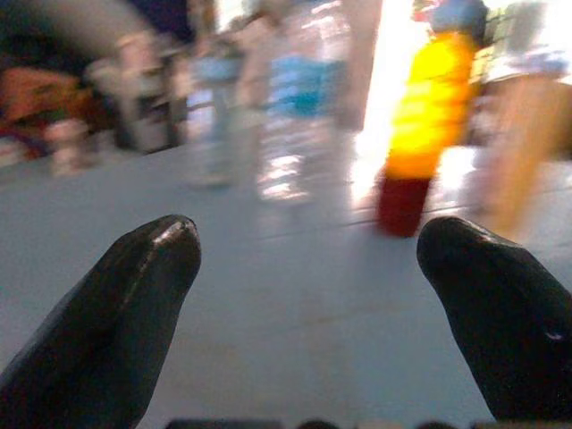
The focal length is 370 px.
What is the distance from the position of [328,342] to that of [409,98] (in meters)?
0.20

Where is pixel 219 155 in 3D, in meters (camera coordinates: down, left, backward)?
(-0.066, 0.078, -0.405)

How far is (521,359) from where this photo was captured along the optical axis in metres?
0.07

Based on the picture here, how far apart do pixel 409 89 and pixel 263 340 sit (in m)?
0.22

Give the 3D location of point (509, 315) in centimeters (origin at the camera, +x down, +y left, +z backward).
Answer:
(1.9, -4.1, -6.8)

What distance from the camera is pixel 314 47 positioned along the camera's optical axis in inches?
13.28

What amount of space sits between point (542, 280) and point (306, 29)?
0.33 meters

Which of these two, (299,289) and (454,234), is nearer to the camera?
(454,234)

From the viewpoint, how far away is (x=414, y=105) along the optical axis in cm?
29.1

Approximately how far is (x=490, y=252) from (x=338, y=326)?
0.16 meters

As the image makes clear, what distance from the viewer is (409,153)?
0.996ft

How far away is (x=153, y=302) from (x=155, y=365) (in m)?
0.01

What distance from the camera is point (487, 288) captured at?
75 millimetres

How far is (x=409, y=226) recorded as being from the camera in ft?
1.08

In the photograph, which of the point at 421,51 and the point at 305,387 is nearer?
the point at 305,387

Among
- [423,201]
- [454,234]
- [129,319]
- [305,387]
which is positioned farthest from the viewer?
[423,201]

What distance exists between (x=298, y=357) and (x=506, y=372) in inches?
5.45

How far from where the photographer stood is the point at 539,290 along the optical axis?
2.54 inches

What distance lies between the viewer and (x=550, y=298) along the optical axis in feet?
0.21

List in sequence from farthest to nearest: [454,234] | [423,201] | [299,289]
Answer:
1. [423,201]
2. [299,289]
3. [454,234]

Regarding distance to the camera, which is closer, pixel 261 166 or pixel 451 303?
pixel 451 303

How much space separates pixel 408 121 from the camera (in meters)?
0.30

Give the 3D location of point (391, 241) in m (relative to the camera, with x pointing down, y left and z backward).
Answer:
(0.025, -0.095, -0.338)
